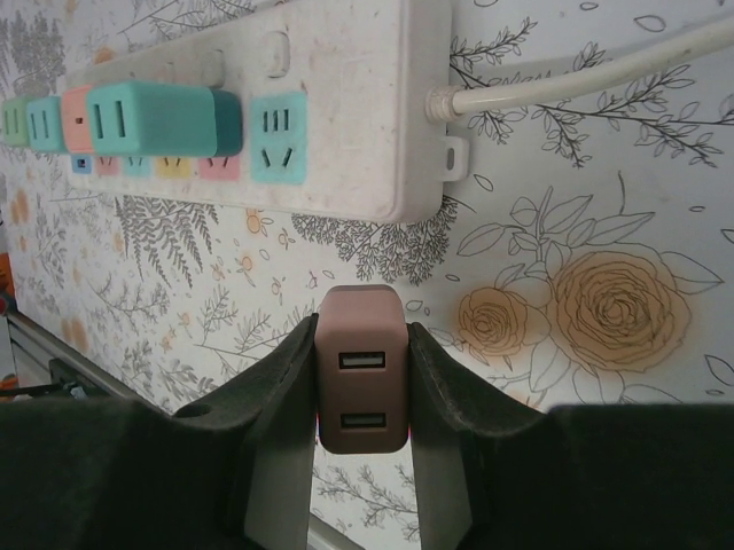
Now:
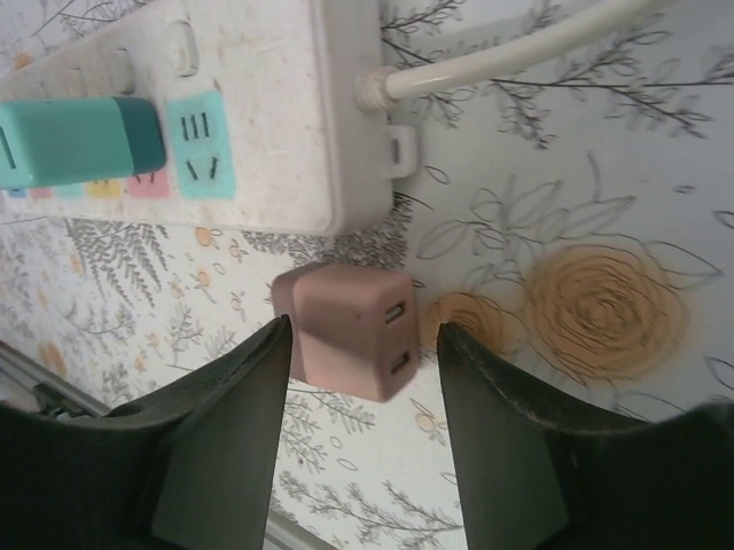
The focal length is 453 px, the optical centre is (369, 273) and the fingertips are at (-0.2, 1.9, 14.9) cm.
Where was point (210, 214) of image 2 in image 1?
[277, 198]
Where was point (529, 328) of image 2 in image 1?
[551, 322]
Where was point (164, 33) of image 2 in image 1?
[262, 40]
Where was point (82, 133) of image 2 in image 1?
[182, 114]
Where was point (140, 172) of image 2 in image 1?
[218, 155]
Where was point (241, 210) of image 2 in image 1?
[308, 195]
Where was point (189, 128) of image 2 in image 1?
[270, 122]
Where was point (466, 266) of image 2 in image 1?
[500, 264]
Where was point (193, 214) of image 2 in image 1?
[259, 197]
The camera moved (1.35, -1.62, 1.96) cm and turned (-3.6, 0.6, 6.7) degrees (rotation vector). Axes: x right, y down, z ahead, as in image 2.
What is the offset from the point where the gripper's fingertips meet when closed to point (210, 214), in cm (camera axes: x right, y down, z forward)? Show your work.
Match in image 1: (277, 198)
Lens distortion: small
Corrected for the turn = (277, 198) rotated by (3.6, -0.6, -6.7) degrees = (261, 180)
Shift in x = 261 - 210 = 51 px
Pixels from centre = 261 - 369 = -108 px
Depth = (focal length · move right - pixels from centre · move ahead) / shift = (453 · 1.35 - (-108) · 1.96) / 51 = (611.55 - (-211.68)) / 51 = 823.23 / 51 = 16.1 cm
Right of the camera = (x - centre x) · depth / focal length = (210 - 369) · 16.1 / 453 = -5.7 cm
Down from the camera = (y - centre y) · depth / focal length = (214 - 273) · 16.1 / 453 = -2.1 cm
Offset = (right, down, depth) - fingertips = (-5.7, -2.1, 16.1) - (-0.2, 1.9, 14.9) = (-5.5, -4.0, 1.2) cm
Between the fingers? no
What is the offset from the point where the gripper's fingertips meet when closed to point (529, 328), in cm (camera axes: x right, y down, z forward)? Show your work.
Match in image 1: (551, 322)
Lens distortion: small
Corrected for the turn = (551, 322) rotated by (3.6, -0.6, -6.7) degrees = (548, 272)
Shift in y = 272 - 328 = -56 px
Pixels from centre = 272 - 273 = -1 px
Depth = (focal length · move down - pixels from centre · move ahead) / shift = (453 · (-1.62) - (-1) · 1.96) / (-56) = (-733.86 - (-1.96)) / (-56) = -731.9 / (-56) = 13.1 cm
Right of the camera = (x - centre x) · depth / focal length = (529 - 369) · 13.1 / 453 = 4.6 cm
Down from the camera = (y - centre y) · depth / focal length = (328 - 273) · 13.1 / 453 = 1.6 cm
Offset = (right, down, depth) - fingertips = (4.6, 1.6, 13.1) - (-0.2, 1.9, 14.9) = (4.8, -0.3, -1.8) cm
Between the fingers? maybe
